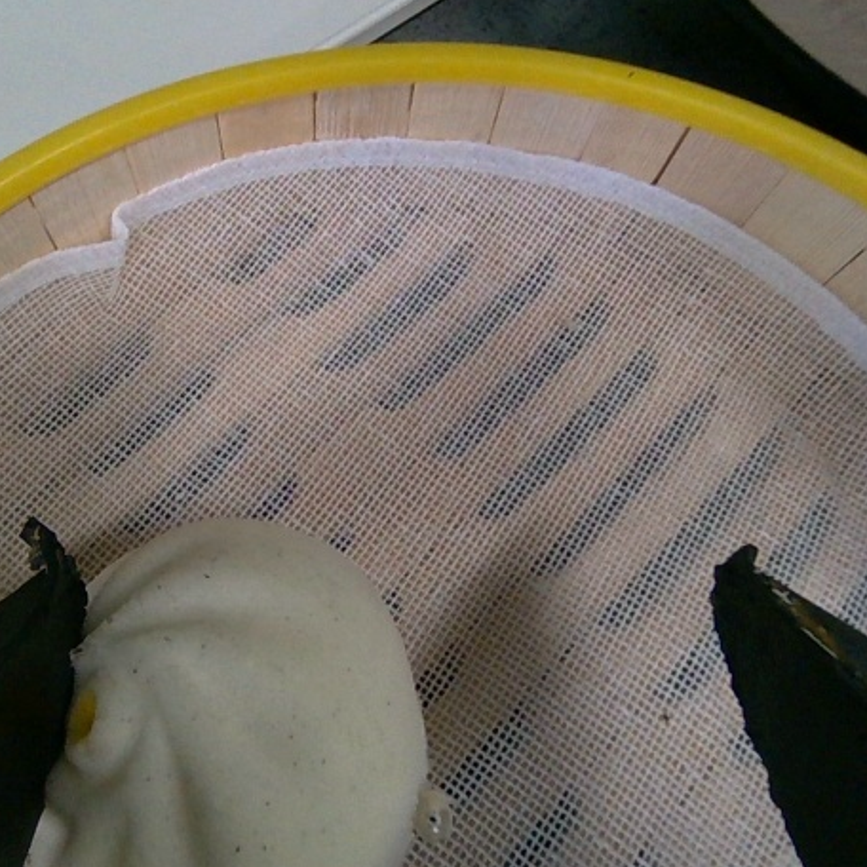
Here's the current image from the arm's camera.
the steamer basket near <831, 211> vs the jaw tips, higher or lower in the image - Higher
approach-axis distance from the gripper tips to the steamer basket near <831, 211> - 4.7 centimeters
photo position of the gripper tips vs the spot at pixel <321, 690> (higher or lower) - Higher
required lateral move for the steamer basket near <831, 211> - Right
